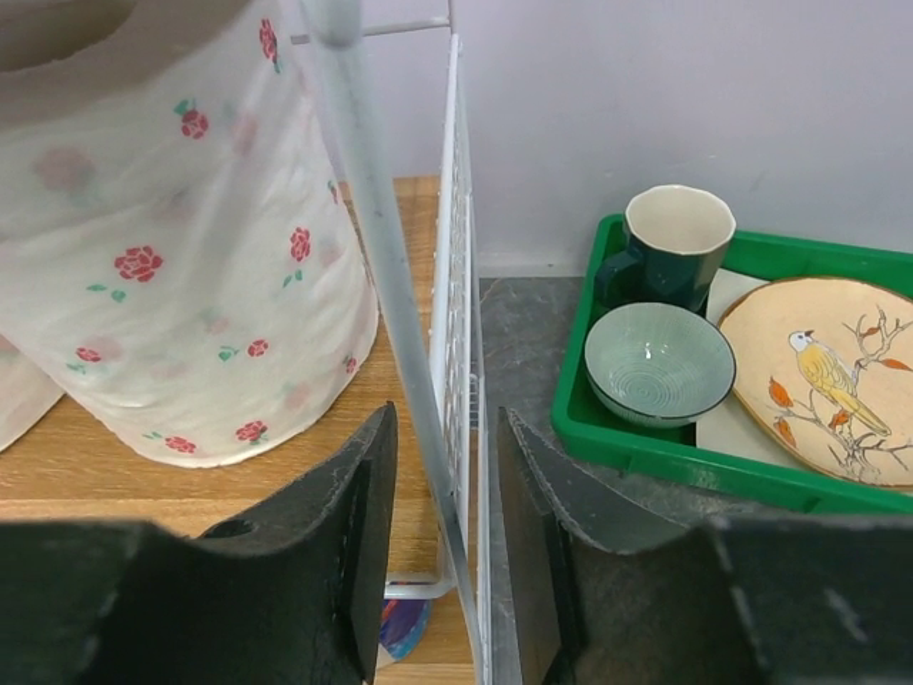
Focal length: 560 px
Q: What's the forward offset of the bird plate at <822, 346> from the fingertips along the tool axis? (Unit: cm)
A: The fingertips would draw even with the bird plate at <822, 346> after a forward move of 21.6 cm.
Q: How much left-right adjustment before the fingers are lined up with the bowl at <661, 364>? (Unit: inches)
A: The left/right gap between the gripper fingers and the bowl at <661, 364> measures 6.5 in right.
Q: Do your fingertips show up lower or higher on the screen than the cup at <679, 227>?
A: The fingertips are lower in the image.
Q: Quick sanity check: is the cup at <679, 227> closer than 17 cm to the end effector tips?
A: No.
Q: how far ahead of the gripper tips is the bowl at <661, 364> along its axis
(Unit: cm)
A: Along the gripper's pointing direction, the bowl at <661, 364> lies ahead of the fingertips by 18.7 cm.
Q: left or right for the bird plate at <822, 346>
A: With respect to the fingers, the bird plate at <822, 346> is located on the right.
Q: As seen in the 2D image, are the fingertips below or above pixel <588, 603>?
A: In the 2D image, the fingertips are above pixel <588, 603>.
